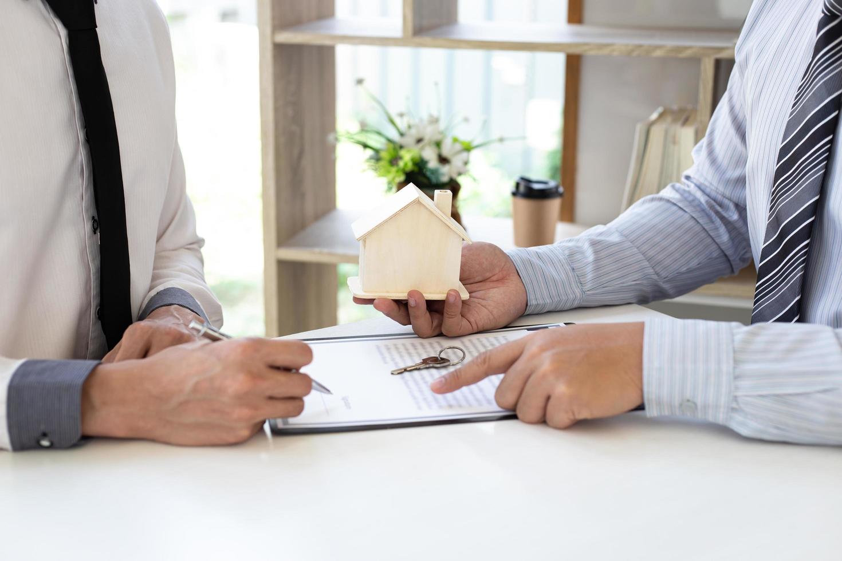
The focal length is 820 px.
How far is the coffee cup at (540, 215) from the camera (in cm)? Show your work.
Edges: (536, 179), (536, 246)
Actual size ≈ 16.8 cm
Size in the image = 246 - 179 = 67 px
Distance = focal length × actual size / size in the image = 820 × 16.8 / 67 = 205.6 cm
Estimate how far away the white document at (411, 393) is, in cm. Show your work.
Edges: (269, 424), (568, 323)
Actual size ≈ 34.4 cm
Size in the image = √((568 - 269)² + (424 - 323)²) = 316 px
Distance = focal length × actual size / size in the image = 820 × 34.4 / 316 = 89.3 cm
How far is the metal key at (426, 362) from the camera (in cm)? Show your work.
Edges: (390, 371), (466, 355)
Actual size ≈ 8.9 cm
Size in the image = √((466 - 390)² + (371 - 355)²) = 78 px
Distance = focal length × actual size / size in the image = 820 × 8.9 / 78 = 93.6 cm
